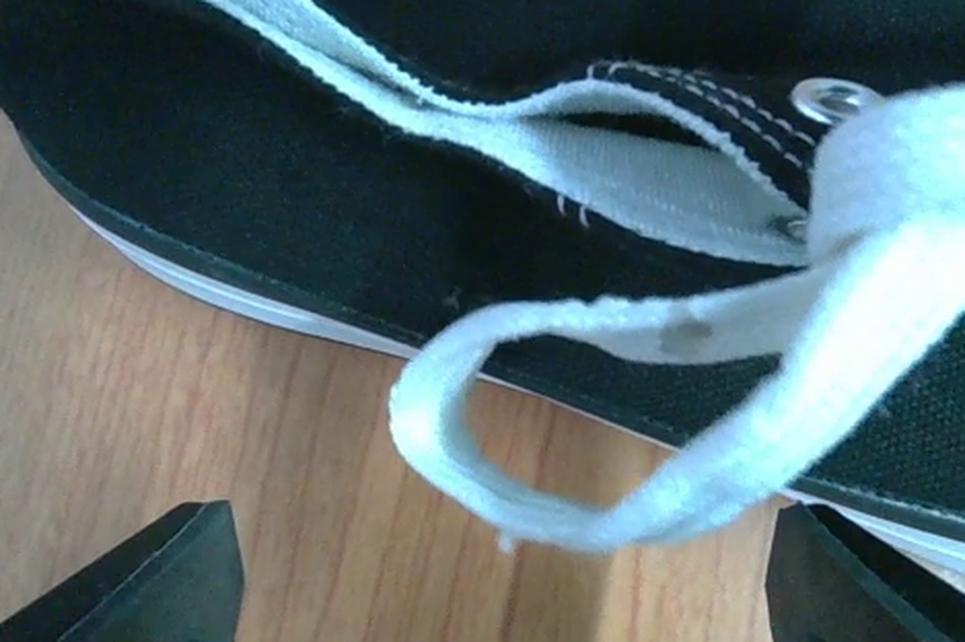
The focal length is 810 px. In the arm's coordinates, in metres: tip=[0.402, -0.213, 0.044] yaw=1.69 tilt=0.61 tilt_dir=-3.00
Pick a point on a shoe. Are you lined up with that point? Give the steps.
Shoe: pixel (597, 163)
Where the gripper would land if lowered vertically: (510, 521)
Gap right in the picture ≈ 0.010 m
Gap up in the picture ≈ 0.043 m
Picture right, in the arm's axes = (cos(yaw), sin(yaw)) = (cos(1.69), sin(1.69)) = (-0.119, 0.993)
Picture up, in the arm's axes = (-sin(yaw), cos(yaw)) = (-0.993, -0.119)
Move = gap right × picture right + gap up × picture up = 0.010 × (-0.119, 0.993) + 0.043 × (-0.993, -0.119) = (-0.044, 0.005) m
Target = tip + move = (0.402, -0.213) + (-0.044, 0.005) = (0.358, -0.208) m
Distance to move = √((-0.044)² + 0.005²) = 0.044 m
Lined up (within 0.02 m)? 0.044 ≥ 0.02, so no
